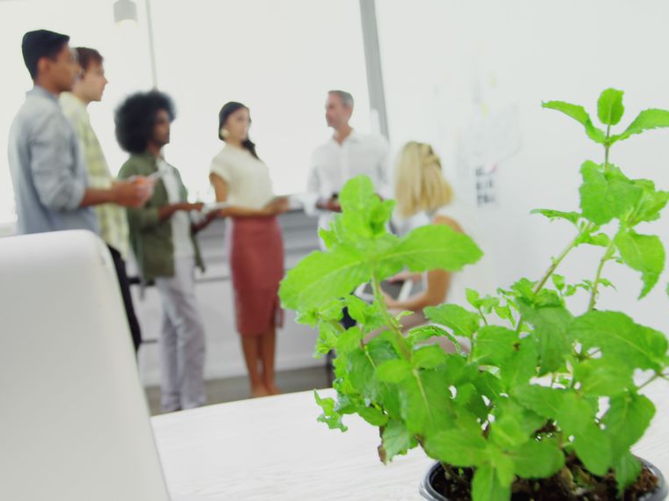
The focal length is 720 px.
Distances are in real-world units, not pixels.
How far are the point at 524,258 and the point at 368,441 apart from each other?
260 centimetres

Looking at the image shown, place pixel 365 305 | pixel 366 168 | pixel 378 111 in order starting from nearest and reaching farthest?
pixel 365 305, pixel 366 168, pixel 378 111

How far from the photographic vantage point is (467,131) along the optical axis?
3.70 m

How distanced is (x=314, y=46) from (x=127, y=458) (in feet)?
13.8

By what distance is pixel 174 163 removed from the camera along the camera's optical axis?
435 centimetres

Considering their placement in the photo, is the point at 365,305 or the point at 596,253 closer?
the point at 365,305

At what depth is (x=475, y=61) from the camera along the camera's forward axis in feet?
11.4

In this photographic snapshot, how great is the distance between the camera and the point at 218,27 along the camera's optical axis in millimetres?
4290

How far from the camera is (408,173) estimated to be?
291cm

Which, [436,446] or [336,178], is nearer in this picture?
[436,446]

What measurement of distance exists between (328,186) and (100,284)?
9.99 ft

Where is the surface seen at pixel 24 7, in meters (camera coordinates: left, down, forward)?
(1.90, -1.49, 4.29)

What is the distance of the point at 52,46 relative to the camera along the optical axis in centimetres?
230

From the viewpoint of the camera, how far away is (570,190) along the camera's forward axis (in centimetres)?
274

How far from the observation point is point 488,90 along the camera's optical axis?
3.38 m

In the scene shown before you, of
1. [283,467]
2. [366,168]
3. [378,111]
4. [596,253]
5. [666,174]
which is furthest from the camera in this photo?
[378,111]

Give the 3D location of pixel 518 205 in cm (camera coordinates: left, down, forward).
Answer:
(-81, -20, 325)

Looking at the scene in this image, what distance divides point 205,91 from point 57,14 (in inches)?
40.7

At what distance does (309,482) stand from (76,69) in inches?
80.4

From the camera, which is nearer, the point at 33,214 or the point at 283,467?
the point at 283,467

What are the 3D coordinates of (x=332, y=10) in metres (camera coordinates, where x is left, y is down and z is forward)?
(0.02, -1.48, 4.43)

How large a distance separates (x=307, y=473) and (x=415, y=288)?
7.58ft

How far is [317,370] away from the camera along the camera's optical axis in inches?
164
